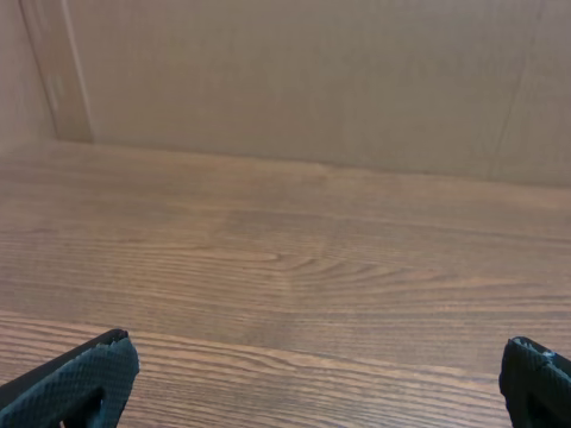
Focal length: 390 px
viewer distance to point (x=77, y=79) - 65 cm.
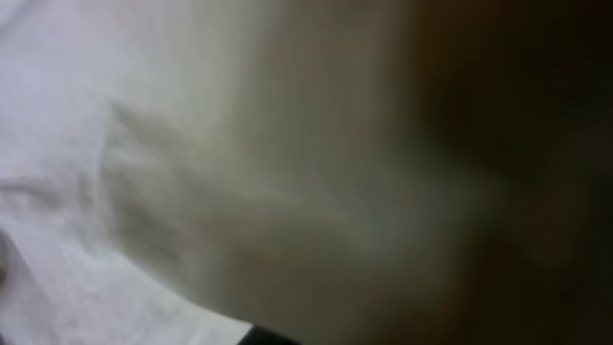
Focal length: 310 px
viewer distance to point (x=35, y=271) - 20 cm.
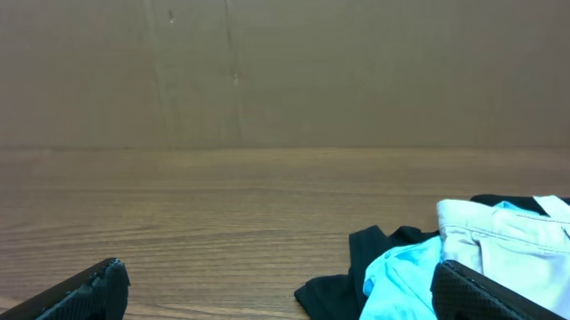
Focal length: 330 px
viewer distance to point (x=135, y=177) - 56 cm.
